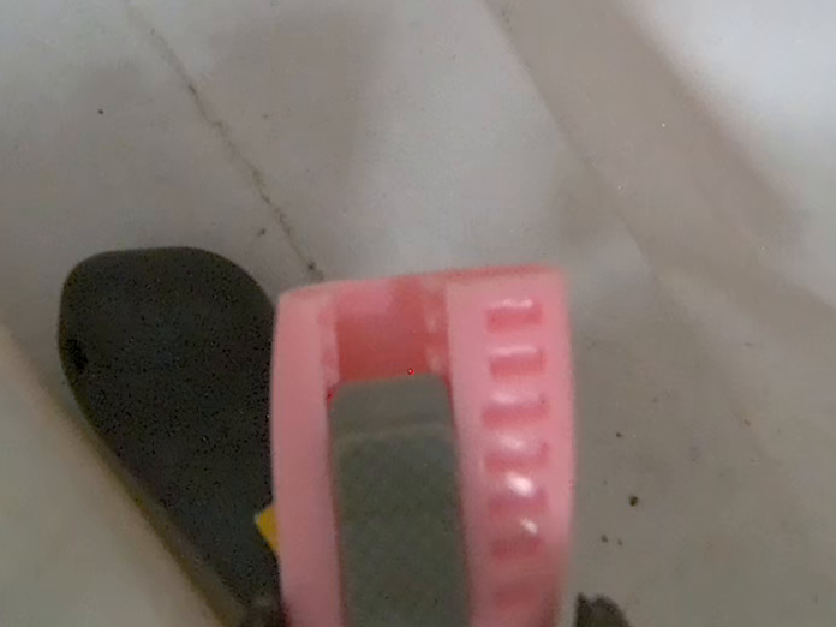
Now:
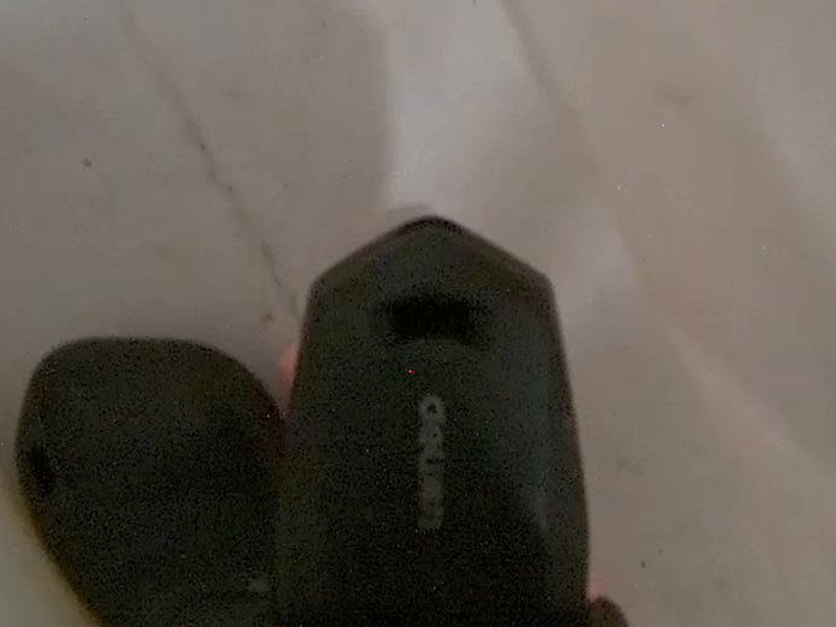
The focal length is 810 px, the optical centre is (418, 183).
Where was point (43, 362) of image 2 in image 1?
[72, 272]
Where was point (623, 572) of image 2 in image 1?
[602, 442]
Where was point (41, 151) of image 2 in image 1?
[54, 104]
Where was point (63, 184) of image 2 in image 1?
[74, 130]
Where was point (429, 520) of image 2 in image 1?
moved
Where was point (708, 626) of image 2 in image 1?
[683, 489]
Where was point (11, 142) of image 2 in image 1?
[29, 98]
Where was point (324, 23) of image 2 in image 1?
out of view
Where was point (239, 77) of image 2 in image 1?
[215, 25]
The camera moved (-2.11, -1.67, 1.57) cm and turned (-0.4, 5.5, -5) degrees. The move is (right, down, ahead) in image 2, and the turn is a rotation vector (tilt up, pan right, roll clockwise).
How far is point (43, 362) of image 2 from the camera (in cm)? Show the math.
Match in image 1: (72, 272)
Lens distortion: small, but non-square pixels can throw off triangulation
Depth ≈ 12.7 cm
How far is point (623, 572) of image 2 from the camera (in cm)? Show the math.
Match in image 1: (602, 442)
Lens distortion: small, but non-square pixels can throw off triangulation
Depth ≈ 14.4 cm
